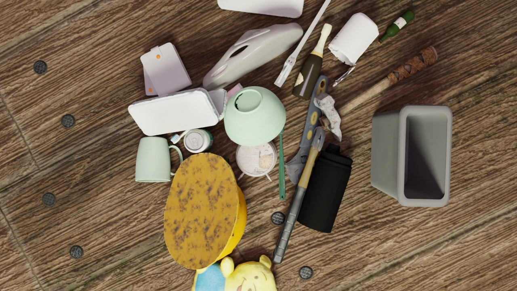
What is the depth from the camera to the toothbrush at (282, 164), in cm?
91.4
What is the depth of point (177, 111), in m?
0.808
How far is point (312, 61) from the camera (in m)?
0.864
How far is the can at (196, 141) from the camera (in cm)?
87.9
